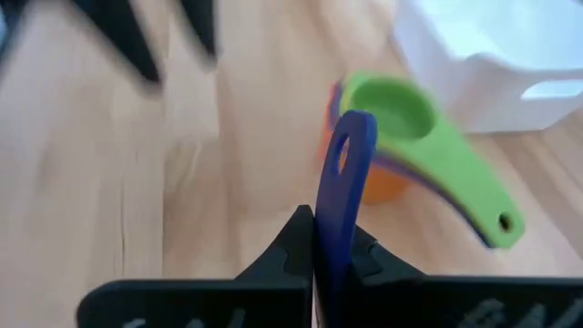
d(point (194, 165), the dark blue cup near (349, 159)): 192 mm
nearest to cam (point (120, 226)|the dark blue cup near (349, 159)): the dark blue cup near (349, 159)
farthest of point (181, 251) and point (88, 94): point (88, 94)
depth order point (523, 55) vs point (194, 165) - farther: point (523, 55)
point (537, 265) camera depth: 217 mm
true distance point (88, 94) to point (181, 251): 188 mm
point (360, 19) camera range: 387 mm
